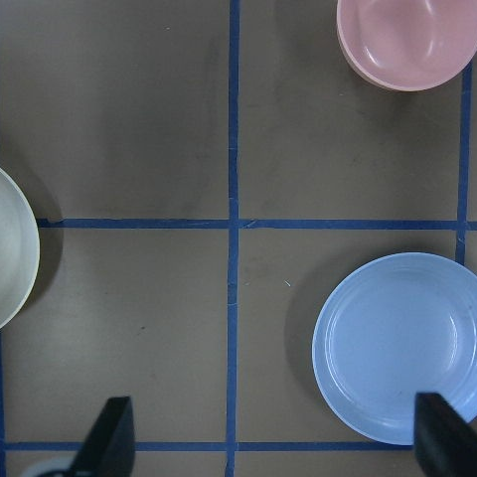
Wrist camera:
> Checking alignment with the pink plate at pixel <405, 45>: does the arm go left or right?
Right
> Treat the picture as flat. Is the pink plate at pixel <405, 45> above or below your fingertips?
Above
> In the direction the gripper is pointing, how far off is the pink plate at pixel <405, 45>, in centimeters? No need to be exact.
33 cm
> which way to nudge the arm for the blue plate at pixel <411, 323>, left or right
Right
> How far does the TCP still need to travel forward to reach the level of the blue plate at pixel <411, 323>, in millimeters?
322 mm
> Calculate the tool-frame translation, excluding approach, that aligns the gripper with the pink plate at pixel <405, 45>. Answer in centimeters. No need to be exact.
Right by 16 cm, up by 22 cm
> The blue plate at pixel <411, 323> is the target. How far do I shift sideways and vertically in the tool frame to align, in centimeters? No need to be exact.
Right by 17 cm, down by 7 cm
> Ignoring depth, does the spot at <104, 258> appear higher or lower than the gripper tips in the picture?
Higher
